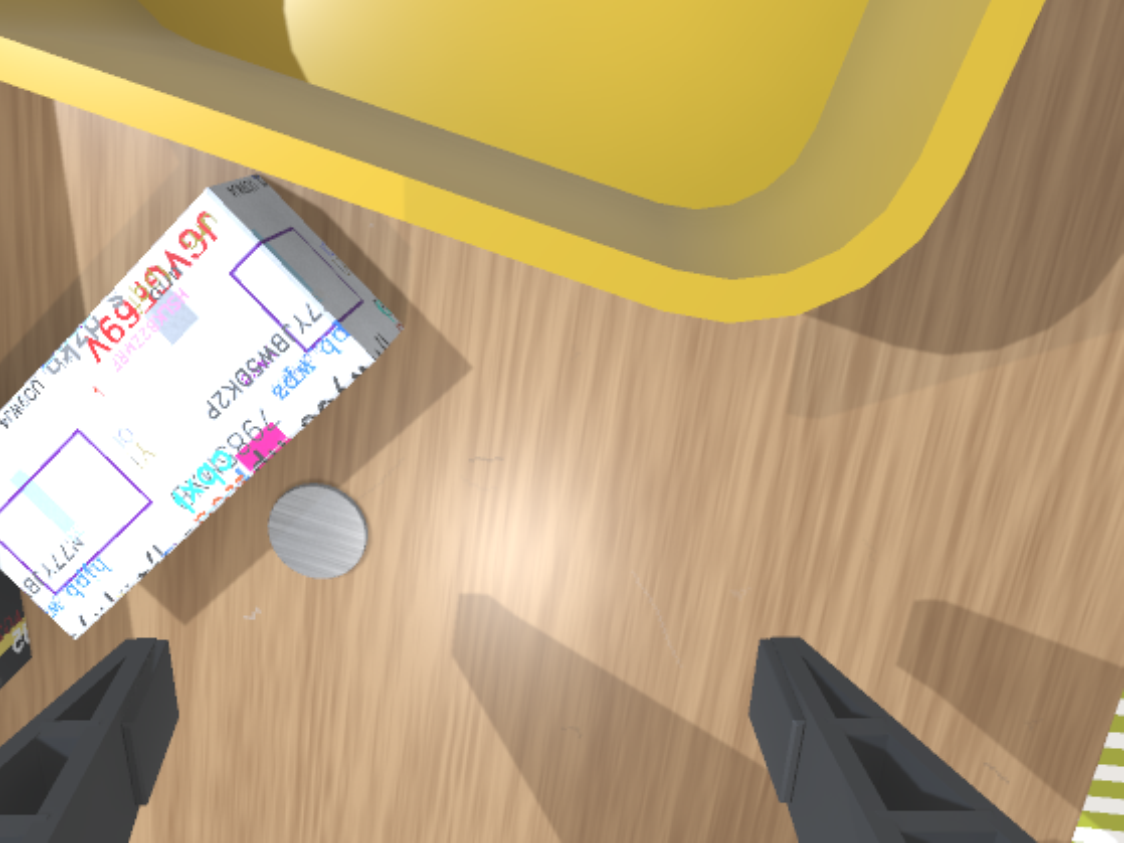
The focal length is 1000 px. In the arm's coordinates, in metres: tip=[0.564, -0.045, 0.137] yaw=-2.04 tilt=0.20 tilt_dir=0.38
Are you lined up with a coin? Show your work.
Coin: pixel (318, 530)
Spot straight below the gripper: (510, 507)
Gap right in the image: about -0.044 m
Gap up in the image: about -0.008 m
Image right, in the arm's axes = (cos(yaw), sin(yaw)) = (cos(-2.04), sin(-2.04)) = (-0.452, -0.892)
Image up, in the arm's axes = (-sin(yaw), cos(yaw)) = (0.892, -0.452)
Move = gap right * image right + gap up * image up = -0.044 * (-0.452, -0.892) + (-0.008) * (0.892, -0.452) = (0.013, 0.043) m
New position = tip + move = (0.564, -0.045) + (0.013, 0.043) = (0.577, -0.002) m
Length of the move = sqrt(0.013^2 + 0.043^2) = 0.045 m
Lined up (within 0.02 m)? 0.045 >= 0.02, so no
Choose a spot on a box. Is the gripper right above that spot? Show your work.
Box: pixel (163, 401)
Spot straight below the gripper: (510, 507)
Gap right in the image: about -0.067 m
Gap up in the image: about 0.031 m
Image right, in the arm's axes = (cos(yaw), sin(yaw)) = (cos(-2.04), sin(-2.04)) = (-0.452, -0.892)
Image up, in the arm's axes = (-sin(yaw), cos(yaw)) = (0.892, -0.452)
Move = gap right * image right + gap up * image up = -0.067 * (-0.452, -0.892) + 0.031 * (0.892, -0.452) = (0.058, 0.046) m
New position = tip + move = (0.564, -0.045) + (0.058, 0.046) = (0.622, 0.001) m
Length of the move = sqrt(0.058^2 + 0.046^2) = 0.074 m
Lined up (within 0.02 m)? 0.074 >= 0.02, so no
